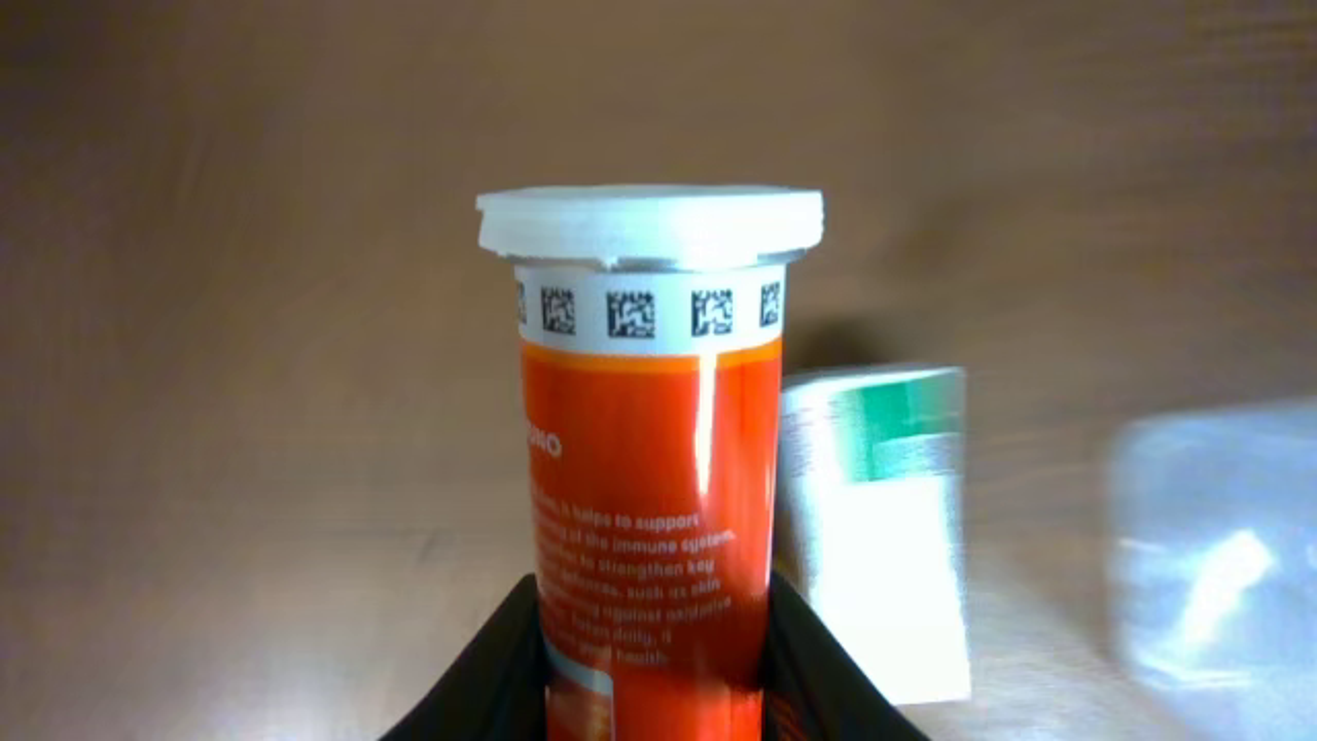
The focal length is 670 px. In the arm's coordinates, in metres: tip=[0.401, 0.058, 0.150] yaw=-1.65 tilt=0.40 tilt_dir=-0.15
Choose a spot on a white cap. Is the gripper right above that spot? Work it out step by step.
White cap: pixel (688, 225)
Spot straight below the gripper: (655, 608)
Gap right in the image ~ 0.002 m
Gap up in the image ~ 0.048 m
Image right, in the arm's axes = (cos(yaw), sin(yaw)) = (cos(-1.65), sin(-1.65)) = (-0.079, -0.997)
Image up, in the arm's axes = (-sin(yaw), cos(yaw)) = (0.997, -0.079)
Move = gap right * image right + gap up * image up = 0.002 * (-0.079, -0.997) + 0.048 * (0.997, -0.079) = (0.048, -0.006) m
Goal = tip + move = (0.401, 0.058) + (0.048, -0.006) = (0.449, 0.052) m
Distance to move = sqrt(0.048**2 + (-0.006)**2) = 0.048 m
Lined up (within 0.02 m)? 0.048 >= 0.02, so no
